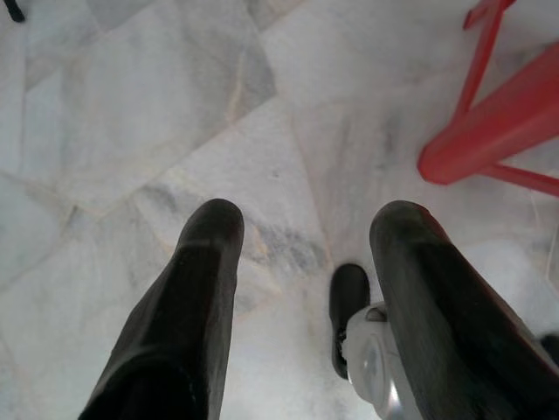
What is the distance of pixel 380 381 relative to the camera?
0.889 feet

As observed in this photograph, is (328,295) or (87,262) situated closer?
(328,295)

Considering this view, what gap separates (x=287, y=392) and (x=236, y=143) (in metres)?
0.47

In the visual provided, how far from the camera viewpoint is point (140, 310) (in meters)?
0.07

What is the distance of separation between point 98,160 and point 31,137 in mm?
170

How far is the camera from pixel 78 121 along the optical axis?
29.35 inches

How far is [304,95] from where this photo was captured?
2.243 feet

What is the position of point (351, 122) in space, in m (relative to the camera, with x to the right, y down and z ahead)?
(0.134, -0.163, 0.668)

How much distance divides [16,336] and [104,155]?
0.41 m

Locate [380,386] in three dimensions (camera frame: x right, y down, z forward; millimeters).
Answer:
(77, 137, 269)

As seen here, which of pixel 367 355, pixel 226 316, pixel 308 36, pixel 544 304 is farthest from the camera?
pixel 308 36

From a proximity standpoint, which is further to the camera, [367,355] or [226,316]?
[367,355]

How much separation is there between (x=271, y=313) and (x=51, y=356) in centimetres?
45.8

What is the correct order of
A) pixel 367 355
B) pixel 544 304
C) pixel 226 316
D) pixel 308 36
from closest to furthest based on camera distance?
pixel 226 316, pixel 367 355, pixel 544 304, pixel 308 36

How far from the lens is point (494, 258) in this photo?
2.023 ft

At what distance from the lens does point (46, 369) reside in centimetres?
70.4

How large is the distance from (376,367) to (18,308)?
75.9 cm

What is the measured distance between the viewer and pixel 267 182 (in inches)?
26.64

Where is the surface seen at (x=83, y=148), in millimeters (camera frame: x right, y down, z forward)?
(-412, -125, 736)

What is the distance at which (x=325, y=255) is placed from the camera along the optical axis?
0.65 m

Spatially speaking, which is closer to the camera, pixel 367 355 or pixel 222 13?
pixel 367 355

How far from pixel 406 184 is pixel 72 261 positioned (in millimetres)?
674

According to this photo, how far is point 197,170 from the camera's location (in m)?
0.70
